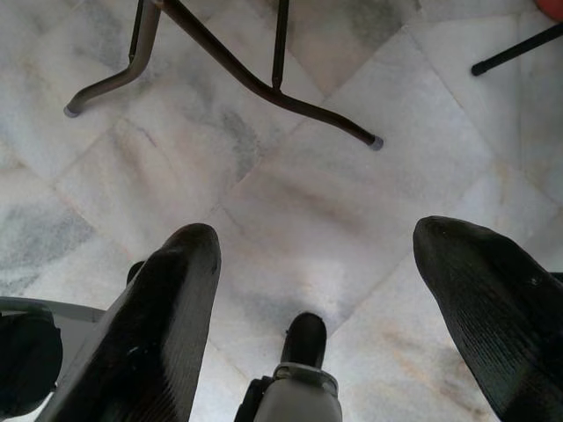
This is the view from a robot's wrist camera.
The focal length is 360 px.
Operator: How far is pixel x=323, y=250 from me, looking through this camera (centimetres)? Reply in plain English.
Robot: In camera coordinates, pixel x=323, y=250 has a depth of 65.9 cm.
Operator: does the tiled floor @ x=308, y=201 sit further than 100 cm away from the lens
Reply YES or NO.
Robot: NO
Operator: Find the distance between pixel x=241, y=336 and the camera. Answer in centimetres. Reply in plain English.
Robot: Along the camera's viewing axis, pixel x=241, y=336 is 63.7 cm out.
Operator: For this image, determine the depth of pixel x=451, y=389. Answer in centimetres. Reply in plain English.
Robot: Pixel x=451, y=389 lies at roughly 61.3 cm from the camera.
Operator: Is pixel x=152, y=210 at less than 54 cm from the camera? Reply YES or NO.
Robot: NO
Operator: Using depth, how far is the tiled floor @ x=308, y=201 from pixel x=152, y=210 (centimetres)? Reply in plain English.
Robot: The actual distance between the tiled floor @ x=308, y=201 and pixel x=152, y=210 is close to 30.0 cm.
